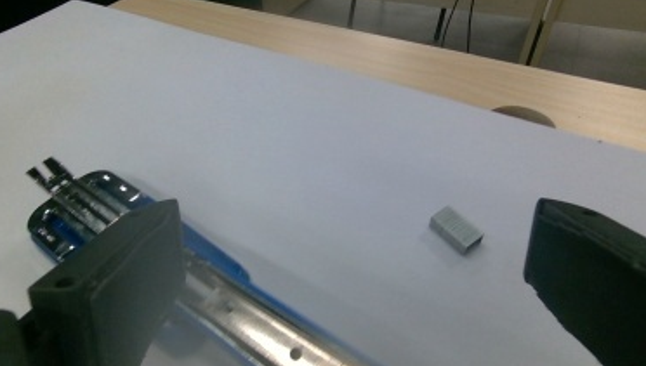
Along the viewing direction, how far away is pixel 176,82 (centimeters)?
about 32.3 cm

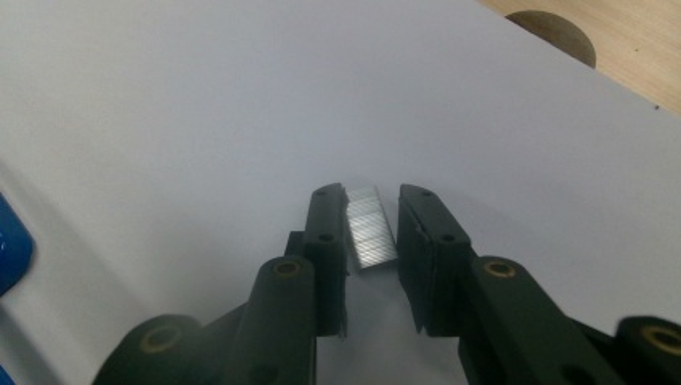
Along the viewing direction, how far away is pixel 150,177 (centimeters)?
about 12.0 cm

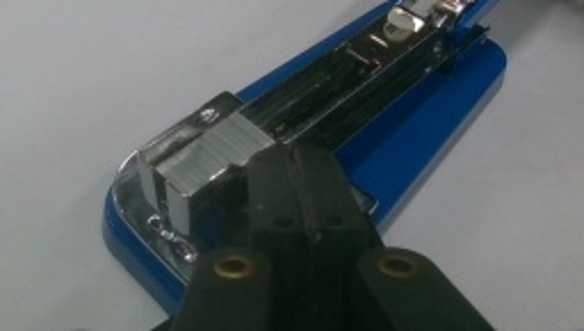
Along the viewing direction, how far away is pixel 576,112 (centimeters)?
about 17.0 cm

